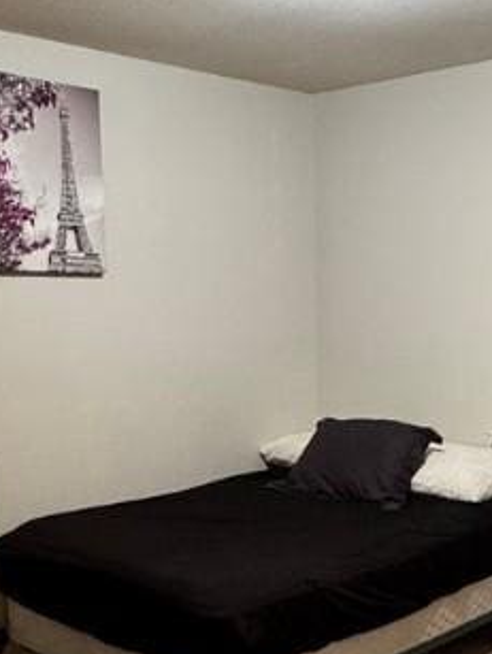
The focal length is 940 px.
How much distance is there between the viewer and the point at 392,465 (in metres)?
3.93

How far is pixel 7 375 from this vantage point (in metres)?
3.69

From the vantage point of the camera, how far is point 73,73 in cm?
393

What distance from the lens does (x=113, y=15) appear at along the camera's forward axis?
3.50m

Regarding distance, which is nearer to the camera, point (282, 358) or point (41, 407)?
point (41, 407)

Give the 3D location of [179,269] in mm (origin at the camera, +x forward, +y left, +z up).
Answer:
(4280, 283, 230)

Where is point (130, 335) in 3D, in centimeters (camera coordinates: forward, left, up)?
(409, 48, -6)

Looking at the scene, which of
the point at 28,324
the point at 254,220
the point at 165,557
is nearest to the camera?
the point at 165,557

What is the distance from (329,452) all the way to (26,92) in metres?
1.86

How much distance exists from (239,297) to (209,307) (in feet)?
0.62

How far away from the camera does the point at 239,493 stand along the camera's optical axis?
4.10 m

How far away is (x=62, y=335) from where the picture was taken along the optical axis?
386cm

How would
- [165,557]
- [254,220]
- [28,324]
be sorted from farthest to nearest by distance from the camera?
[254,220]
[28,324]
[165,557]

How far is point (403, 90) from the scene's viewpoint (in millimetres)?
4439

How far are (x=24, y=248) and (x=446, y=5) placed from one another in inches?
68.5

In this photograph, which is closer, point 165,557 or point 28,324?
point 165,557

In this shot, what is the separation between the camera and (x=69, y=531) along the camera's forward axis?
11.2ft

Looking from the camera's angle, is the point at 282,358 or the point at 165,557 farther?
the point at 282,358

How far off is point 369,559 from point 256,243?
1.91 metres

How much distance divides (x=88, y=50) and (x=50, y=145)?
0.43m

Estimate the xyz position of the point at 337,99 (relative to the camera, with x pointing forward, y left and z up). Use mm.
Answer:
(4742, -451, 1057)

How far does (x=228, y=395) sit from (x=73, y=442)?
0.88 metres

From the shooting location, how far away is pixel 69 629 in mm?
3206
